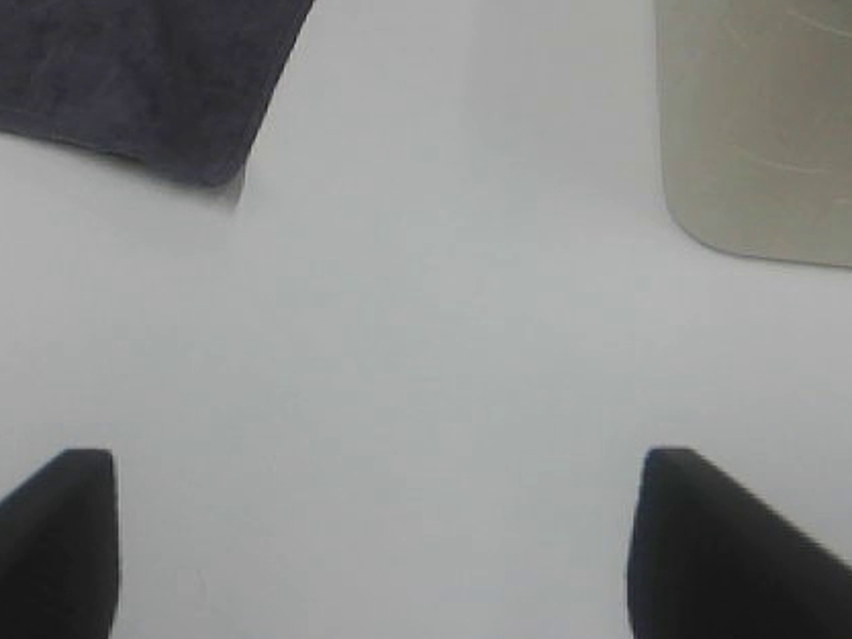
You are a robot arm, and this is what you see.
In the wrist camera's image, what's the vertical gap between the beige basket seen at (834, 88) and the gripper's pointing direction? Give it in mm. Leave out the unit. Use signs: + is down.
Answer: -6
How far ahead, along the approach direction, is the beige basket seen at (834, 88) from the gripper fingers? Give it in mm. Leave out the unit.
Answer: 219
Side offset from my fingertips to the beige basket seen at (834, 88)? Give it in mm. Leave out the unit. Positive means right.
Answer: +150
